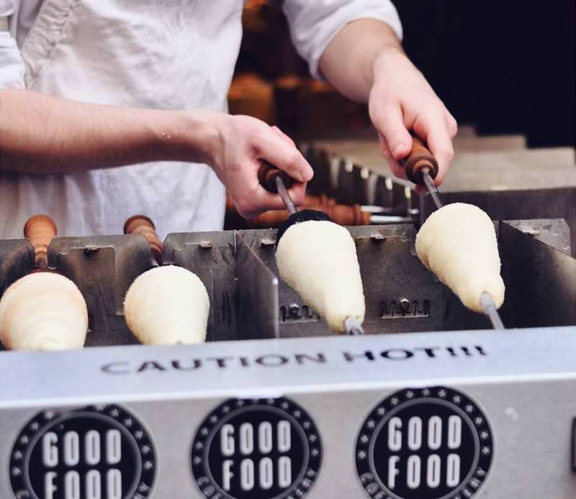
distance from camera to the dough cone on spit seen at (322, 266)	1.7 m
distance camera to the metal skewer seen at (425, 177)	2.0 m
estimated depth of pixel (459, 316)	1.9 m
